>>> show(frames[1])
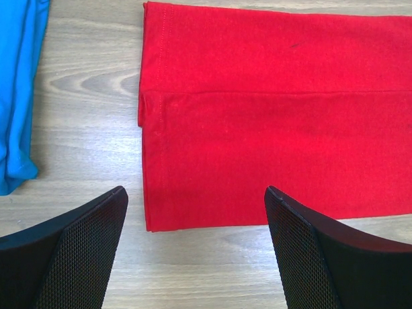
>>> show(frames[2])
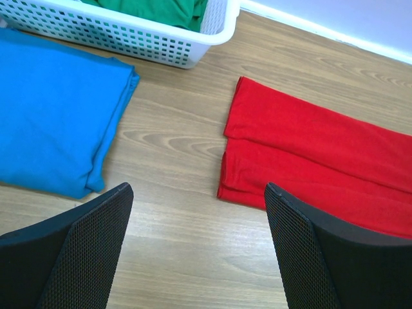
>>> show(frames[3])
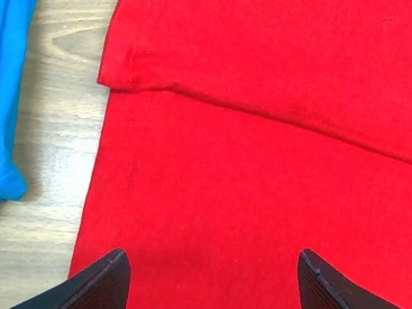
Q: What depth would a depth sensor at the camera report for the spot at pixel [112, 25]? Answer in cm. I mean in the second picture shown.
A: 31.1 cm
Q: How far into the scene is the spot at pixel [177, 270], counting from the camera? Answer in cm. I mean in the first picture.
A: 24.3 cm
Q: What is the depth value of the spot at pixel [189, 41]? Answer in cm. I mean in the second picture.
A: 32.2 cm
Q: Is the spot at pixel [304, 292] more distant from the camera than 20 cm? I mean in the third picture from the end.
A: no
